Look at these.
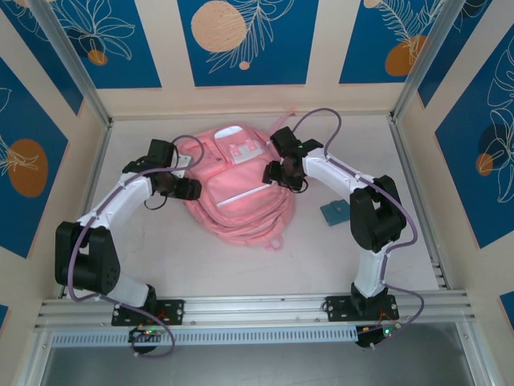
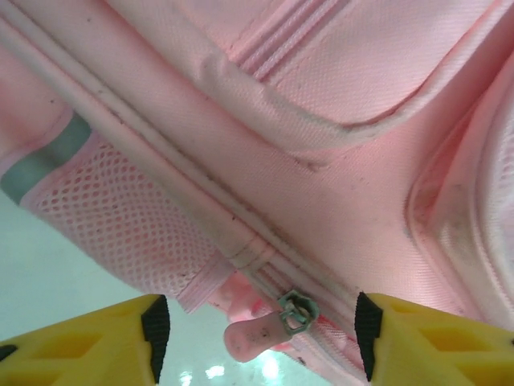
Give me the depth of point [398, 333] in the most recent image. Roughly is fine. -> 7 cm
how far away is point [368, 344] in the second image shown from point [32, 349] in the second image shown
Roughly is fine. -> 8 cm
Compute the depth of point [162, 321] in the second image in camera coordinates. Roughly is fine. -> 9 cm
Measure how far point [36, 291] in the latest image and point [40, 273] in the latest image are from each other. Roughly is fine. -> 1 cm
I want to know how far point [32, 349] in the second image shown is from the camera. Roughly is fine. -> 6 cm
